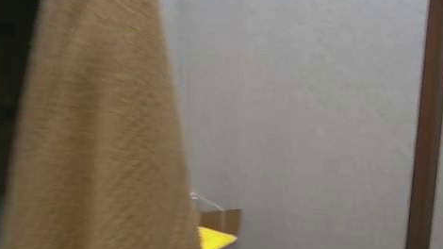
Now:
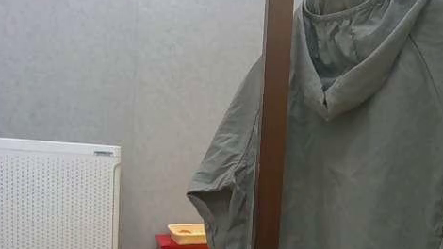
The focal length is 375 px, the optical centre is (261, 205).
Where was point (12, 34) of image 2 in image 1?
out of view
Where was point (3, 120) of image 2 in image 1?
out of view
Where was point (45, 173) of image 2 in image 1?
out of view
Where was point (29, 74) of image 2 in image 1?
out of view
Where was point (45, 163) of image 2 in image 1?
out of view
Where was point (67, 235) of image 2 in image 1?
out of view
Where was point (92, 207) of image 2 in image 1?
out of view
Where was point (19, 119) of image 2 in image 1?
out of view
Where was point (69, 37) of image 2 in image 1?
out of view
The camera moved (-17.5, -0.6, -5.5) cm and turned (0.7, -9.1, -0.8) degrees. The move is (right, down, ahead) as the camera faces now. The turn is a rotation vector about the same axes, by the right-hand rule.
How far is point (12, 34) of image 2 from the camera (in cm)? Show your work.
Same point in image 1: out of view, so can't triangulate
Depth by eye ≈ 148.4 cm
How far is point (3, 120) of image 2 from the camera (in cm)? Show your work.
Same point in image 1: out of view, so can't triangulate
Depth by eye ≈ 151.0 cm
